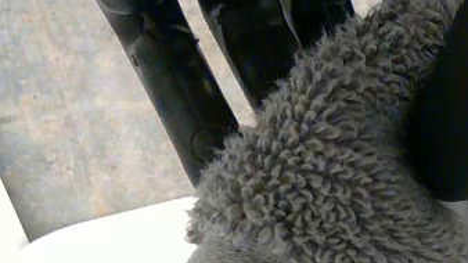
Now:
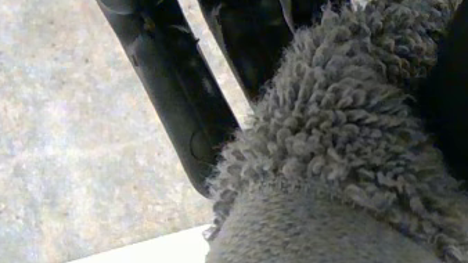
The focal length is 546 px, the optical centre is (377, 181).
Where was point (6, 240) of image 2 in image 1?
[57, 190]
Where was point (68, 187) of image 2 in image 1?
[116, 140]
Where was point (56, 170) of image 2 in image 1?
[105, 123]
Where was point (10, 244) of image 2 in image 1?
[61, 194]
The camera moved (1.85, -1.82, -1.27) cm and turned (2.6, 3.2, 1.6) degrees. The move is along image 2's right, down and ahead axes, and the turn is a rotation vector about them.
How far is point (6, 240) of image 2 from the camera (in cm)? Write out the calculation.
Same point in image 1: (57, 190)
Lens distortion: too large to triangulate
Depth ≈ 62.3 cm
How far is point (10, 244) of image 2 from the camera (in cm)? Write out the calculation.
Same point in image 1: (61, 194)
Lens distortion: too large to triangulate
Depth ≈ 62.6 cm
